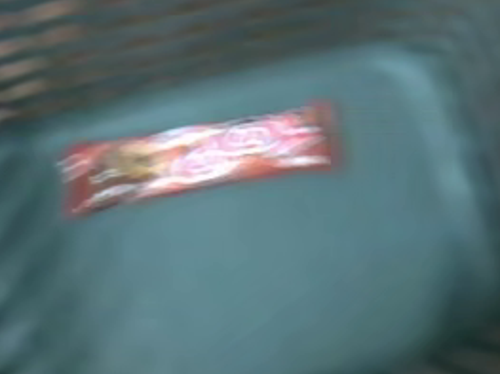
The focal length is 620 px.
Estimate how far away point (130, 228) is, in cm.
41.6
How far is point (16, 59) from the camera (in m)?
0.347
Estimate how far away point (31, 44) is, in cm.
33.8
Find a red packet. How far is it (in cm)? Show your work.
Pixel: (130, 169)
Edge pixels: (66, 182), (333, 133)
Apparent span = sqrt((333 - 66)**2 + (182 - 133)**2) = 271 px
Physical span ~ 18.6 cm
Depth = focal length * physical span / apparent span = 620 * 18.6 / 271 = 42.6 cm
